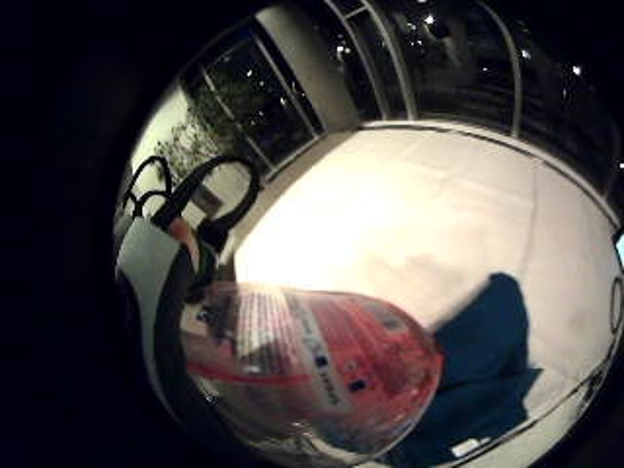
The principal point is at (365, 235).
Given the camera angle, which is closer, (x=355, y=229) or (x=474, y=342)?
(x=474, y=342)

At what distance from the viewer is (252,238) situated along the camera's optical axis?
0.57 m

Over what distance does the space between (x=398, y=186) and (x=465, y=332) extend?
1.126ft

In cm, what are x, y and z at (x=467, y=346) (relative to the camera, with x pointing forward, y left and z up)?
(13.7, -12.3, -13.4)

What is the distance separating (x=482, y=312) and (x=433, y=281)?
0.10m

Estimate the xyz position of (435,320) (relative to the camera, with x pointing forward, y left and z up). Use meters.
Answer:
(0.201, -0.103, -0.126)

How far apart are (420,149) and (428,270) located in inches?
15.89

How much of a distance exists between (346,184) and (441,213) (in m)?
0.31

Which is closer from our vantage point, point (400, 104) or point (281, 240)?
point (281, 240)

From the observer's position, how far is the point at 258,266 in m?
0.45

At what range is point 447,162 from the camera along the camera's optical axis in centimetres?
37.1

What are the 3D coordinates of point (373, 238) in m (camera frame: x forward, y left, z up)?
(0.327, -0.015, -0.006)

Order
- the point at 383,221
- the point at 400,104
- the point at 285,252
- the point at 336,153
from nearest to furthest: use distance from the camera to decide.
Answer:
the point at 383,221
the point at 285,252
the point at 336,153
the point at 400,104

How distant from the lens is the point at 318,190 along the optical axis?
0.53 meters

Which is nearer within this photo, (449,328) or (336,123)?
(449,328)

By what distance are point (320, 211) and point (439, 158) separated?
0.38m

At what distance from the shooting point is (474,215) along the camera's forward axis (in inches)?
10.38

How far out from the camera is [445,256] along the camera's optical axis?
0.815 ft

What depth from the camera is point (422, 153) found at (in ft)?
1.43

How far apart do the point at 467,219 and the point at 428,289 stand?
155 mm

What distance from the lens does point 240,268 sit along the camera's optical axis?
0.50m

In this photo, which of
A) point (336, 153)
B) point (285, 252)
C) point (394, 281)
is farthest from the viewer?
point (336, 153)

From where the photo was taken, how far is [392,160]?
465 mm
